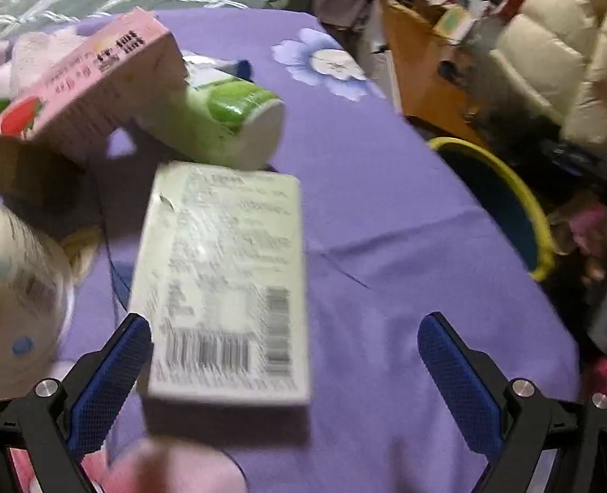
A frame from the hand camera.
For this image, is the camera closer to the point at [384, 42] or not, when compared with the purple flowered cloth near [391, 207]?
no
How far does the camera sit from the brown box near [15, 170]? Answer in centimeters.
10.8 cm
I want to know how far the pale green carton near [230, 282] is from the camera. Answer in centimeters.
13.5 cm
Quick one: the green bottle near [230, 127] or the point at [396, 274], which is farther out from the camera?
the point at [396, 274]
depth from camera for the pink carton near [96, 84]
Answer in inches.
4.9 in
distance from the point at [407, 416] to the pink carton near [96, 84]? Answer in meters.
0.234 m
